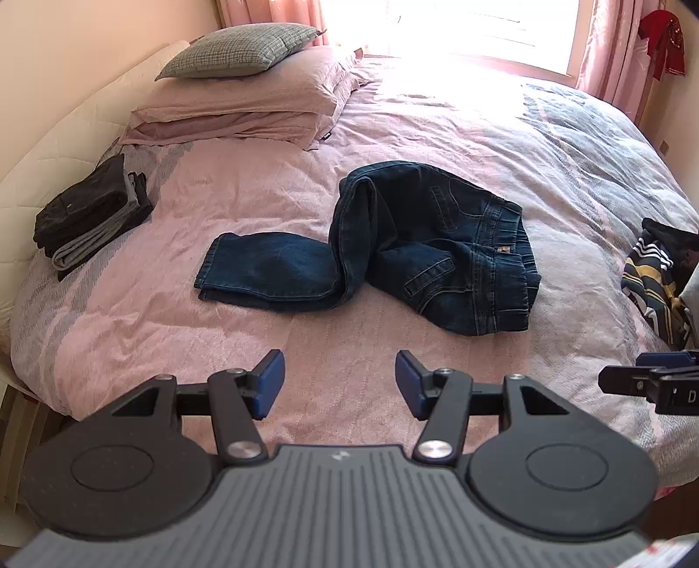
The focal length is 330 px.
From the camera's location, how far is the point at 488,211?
23.69 inches

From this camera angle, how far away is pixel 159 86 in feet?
2.893

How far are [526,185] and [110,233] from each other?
0.995 metres

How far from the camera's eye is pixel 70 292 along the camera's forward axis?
566 millimetres

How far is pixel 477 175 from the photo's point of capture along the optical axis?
672 millimetres

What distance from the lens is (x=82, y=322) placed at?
0.513 m

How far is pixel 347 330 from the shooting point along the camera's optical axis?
0.475 metres

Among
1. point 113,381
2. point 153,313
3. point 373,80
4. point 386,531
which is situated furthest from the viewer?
point 373,80

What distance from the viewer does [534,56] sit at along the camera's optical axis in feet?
5.074

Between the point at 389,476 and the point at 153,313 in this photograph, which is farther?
the point at 153,313

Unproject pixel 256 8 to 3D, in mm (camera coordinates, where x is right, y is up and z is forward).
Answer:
(-508, 1609, 1391)

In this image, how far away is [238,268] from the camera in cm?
55.1

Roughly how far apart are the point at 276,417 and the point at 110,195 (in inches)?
24.14

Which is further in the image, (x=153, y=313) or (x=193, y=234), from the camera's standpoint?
(x=193, y=234)

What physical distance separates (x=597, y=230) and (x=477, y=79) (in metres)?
0.813

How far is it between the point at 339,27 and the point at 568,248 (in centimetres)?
160.2

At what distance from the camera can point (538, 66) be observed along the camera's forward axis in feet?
4.403

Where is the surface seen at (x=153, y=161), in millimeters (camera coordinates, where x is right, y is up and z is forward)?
(-561, 349, 809)

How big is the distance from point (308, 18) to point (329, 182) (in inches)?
53.84

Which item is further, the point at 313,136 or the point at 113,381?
the point at 313,136

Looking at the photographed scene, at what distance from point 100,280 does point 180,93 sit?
63.7 centimetres

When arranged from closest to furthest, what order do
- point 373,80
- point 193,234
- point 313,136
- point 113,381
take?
point 113,381, point 193,234, point 313,136, point 373,80

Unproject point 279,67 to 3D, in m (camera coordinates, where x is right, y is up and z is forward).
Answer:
(-0.172, 0.585, 0.753)
